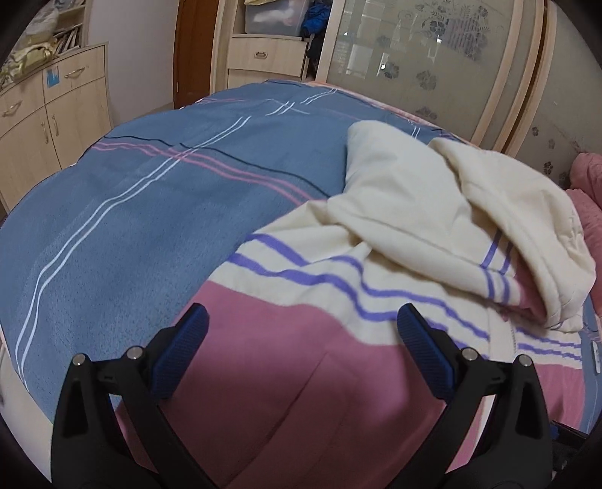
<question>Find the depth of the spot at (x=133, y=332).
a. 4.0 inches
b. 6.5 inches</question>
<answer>a</answer>
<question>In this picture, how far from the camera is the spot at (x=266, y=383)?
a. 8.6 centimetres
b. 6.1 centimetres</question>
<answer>a</answer>
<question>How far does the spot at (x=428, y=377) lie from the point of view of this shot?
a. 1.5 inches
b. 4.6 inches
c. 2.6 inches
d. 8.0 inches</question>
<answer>c</answer>
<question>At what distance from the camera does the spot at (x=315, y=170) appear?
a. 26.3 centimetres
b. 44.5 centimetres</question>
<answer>a</answer>
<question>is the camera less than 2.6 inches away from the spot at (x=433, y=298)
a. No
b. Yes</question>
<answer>a</answer>
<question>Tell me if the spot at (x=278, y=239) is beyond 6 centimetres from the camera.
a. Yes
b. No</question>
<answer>a</answer>
